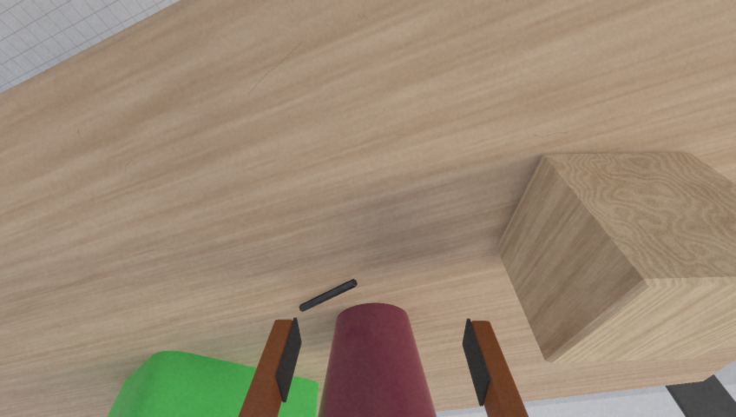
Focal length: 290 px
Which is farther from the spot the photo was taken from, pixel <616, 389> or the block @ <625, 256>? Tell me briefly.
Between pixel <616, 389> and the block @ <625, 256>, the more distant from the lens is pixel <616, 389>.
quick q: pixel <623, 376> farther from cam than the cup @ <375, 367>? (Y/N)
Y
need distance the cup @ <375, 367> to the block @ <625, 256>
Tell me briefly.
The cup @ <375, 367> and the block @ <625, 256> sit about 13.0 cm from each other.
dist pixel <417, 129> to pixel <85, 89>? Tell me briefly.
From pixel <417, 129> to pixel <85, 89> it is 10.9 cm.
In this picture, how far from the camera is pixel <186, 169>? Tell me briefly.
Pixel <186, 169> appears at a camera distance of 11.7 cm.
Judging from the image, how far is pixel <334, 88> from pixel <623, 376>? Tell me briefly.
The segment joining pixel <334, 88> and pixel <623, 376> has a length of 44.7 cm.
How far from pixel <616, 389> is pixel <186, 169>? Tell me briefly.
The 3D distance between pixel <186, 169> and pixel <616, 389> comes to 52.5 cm.
